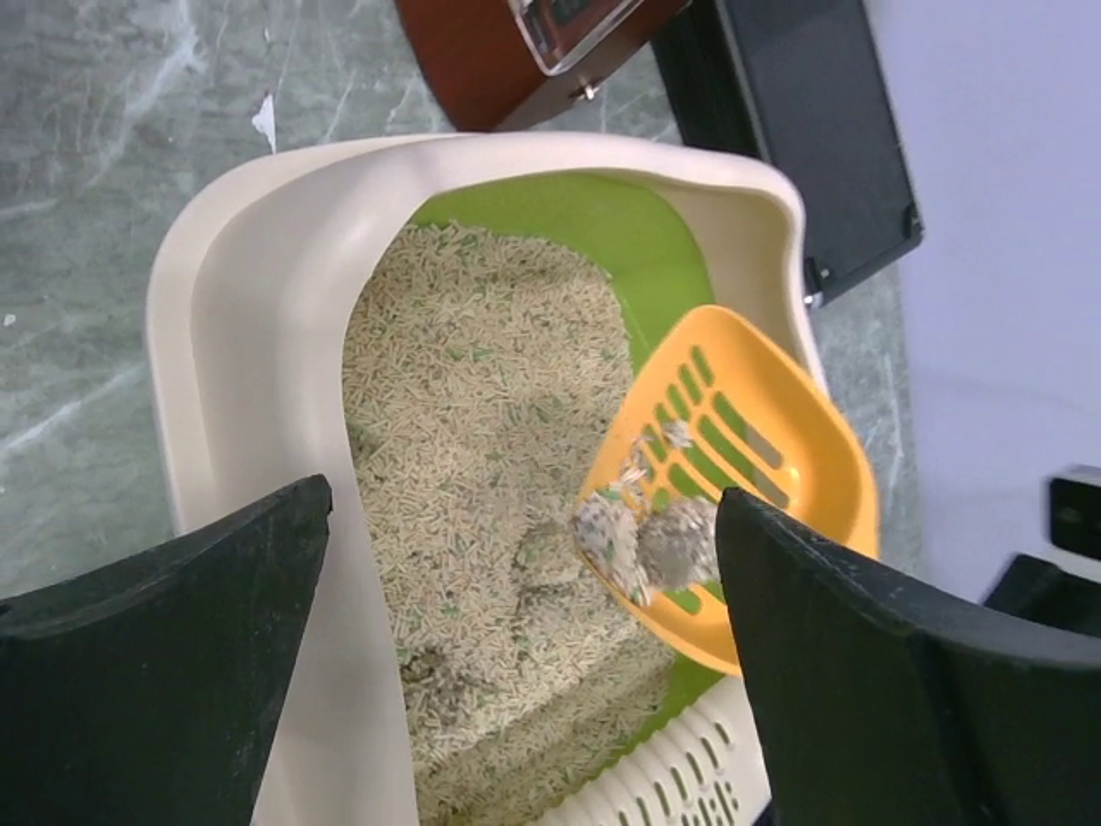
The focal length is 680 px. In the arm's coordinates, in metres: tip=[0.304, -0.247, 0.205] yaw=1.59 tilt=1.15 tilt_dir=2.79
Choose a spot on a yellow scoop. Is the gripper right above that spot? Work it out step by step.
Yellow scoop: pixel (769, 434)
Where the gripper would land: (269, 499)
Gap right in the image: about 0.134 m
Gap up in the image: about 0.025 m
Image right, in the arm's axes = (cos(yaw), sin(yaw)) = (cos(1.59), sin(1.59)) = (-0.019, 1.000)
Image up, in the arm's axes = (-sin(yaw), cos(yaw)) = (-1.000, -0.019)
Move = gap right * image right + gap up * image up = 0.134 * (-0.019, 1.000) + 0.025 * (-1.000, -0.019) = (-0.028, 0.134) m
New position = tip + move = (0.304, -0.247) + (-0.028, 0.134) = (0.276, -0.113) m
Distance to move = sqrt((-0.028)^2 + 0.134^2) = 0.137 m
Lined up (within 0.02 m)? 0.137 >= 0.02, so no
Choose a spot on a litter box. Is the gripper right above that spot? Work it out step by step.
Litter box: pixel (265, 262)
Where the gripper would land: (269, 499)
Gap right in the image: about -0.044 m
Gap up in the image: about 0.058 m
Image right, in the arm's axes = (cos(yaw), sin(yaw)) = (cos(1.59), sin(1.59)) = (-0.019, 1.000)
Image up, in the arm's axes = (-sin(yaw), cos(yaw)) = (-1.000, -0.019)
Move = gap right * image right + gap up * image up = -0.044 * (-0.019, 1.000) + 0.058 * (-1.000, -0.019) = (-0.057, -0.045) m
New position = tip + move = (0.304, -0.247) + (-0.057, -0.045) = (0.247, -0.292) m
Distance to move = sqrt((-0.057)^2 + (-0.045)^2) = 0.073 m
Lined up (within 0.02 m)? 0.073 >= 0.02, so no
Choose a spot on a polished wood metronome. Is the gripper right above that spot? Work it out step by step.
Polished wood metronome: pixel (506, 64)
Where the gripper would land: (269, 499)
Gap right in the image: about 0.079 m
Gap up in the image: about 0.210 m
Image right, in the arm's axes = (cos(yaw), sin(yaw)) = (cos(1.59), sin(1.59)) = (-0.019, 1.000)
Image up, in the arm's axes = (-sin(yaw), cos(yaw)) = (-1.000, -0.019)
Move = gap right * image right + gap up * image up = 0.079 * (-0.019, 1.000) + 0.210 * (-1.000, -0.019) = (-0.212, 0.075) m
New position = tip + move = (0.304, -0.247) + (-0.212, 0.075) = (0.092, -0.172) m
Distance to move = sqrt((-0.212)^2 + 0.075^2) = 0.225 m
Lined up (within 0.02 m)? 0.225 >= 0.02, so no
